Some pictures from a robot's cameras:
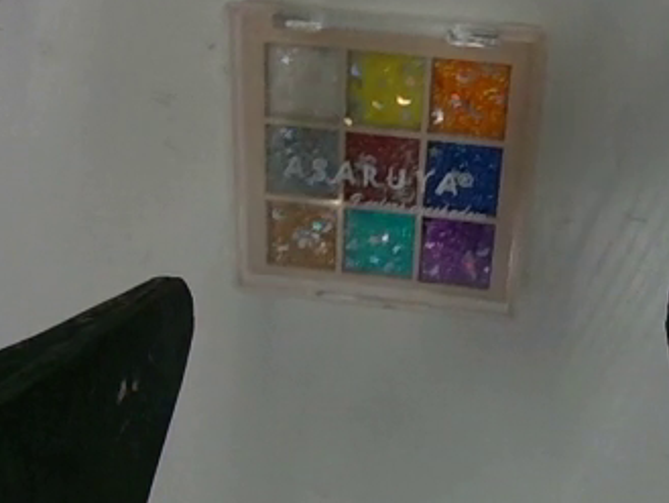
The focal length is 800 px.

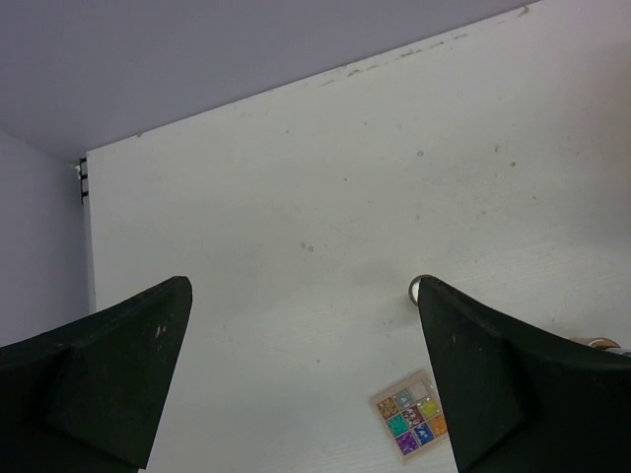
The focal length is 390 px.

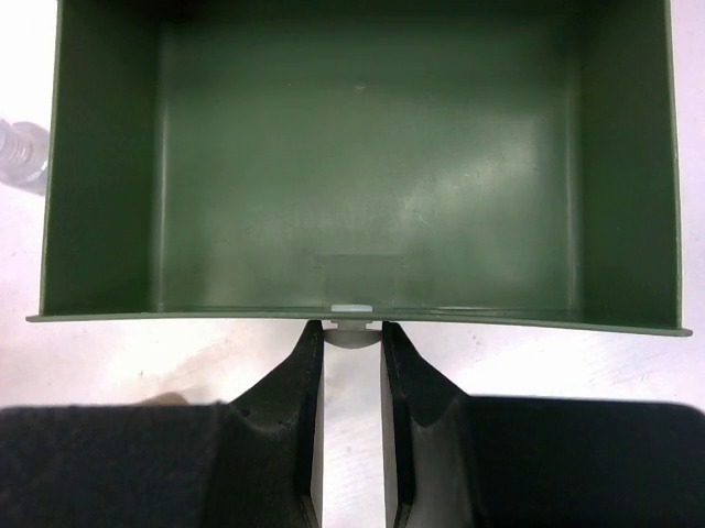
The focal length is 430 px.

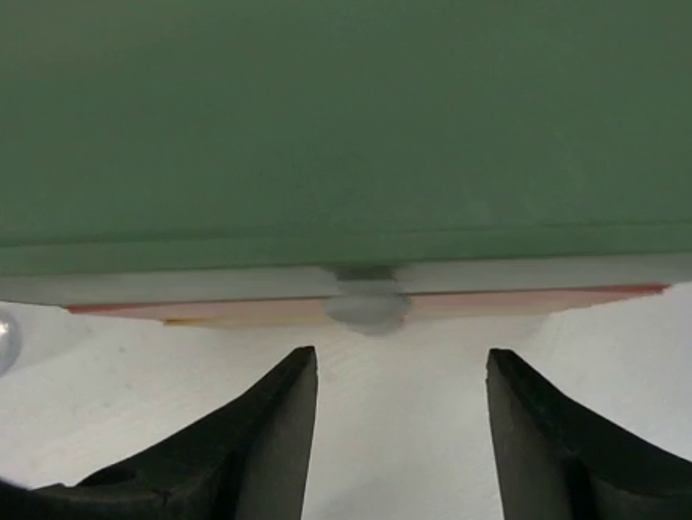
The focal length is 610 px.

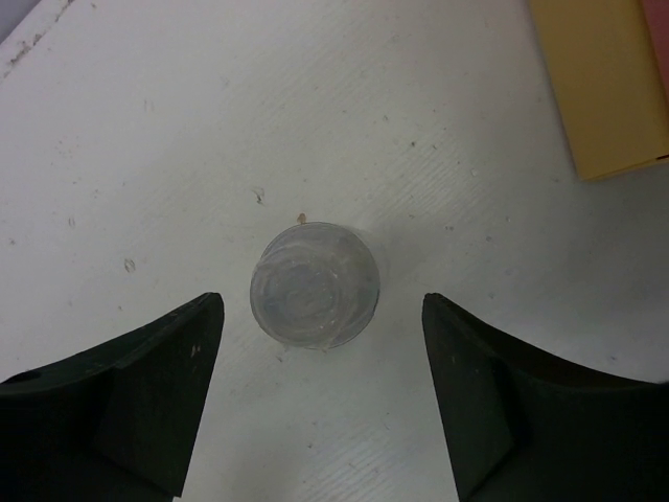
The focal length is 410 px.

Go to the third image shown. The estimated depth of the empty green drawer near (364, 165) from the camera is 18 cm.
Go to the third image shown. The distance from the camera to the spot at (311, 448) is 10 cm.
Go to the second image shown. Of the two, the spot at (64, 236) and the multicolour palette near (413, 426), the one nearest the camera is the multicolour palette near (413, 426).
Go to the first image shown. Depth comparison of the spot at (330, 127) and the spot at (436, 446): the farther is the spot at (436, 446).
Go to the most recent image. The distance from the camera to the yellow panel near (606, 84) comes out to 15 cm.
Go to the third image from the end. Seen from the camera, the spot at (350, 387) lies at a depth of 32 cm.
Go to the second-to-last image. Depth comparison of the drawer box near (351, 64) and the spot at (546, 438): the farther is the drawer box near (351, 64).
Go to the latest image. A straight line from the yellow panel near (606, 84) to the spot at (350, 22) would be 13 cm long.
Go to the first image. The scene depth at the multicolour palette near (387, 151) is 19 cm.
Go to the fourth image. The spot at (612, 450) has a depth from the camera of 8 cm.
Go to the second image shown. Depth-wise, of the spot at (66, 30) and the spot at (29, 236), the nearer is the spot at (66, 30).
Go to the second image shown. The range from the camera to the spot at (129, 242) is 53 cm.
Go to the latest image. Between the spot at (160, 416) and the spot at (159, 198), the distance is 17 cm.
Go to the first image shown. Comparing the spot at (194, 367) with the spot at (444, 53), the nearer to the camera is the spot at (444, 53).
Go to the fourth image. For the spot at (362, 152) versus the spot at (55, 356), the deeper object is the spot at (55, 356).
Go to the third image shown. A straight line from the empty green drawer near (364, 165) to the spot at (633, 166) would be 10 cm long.
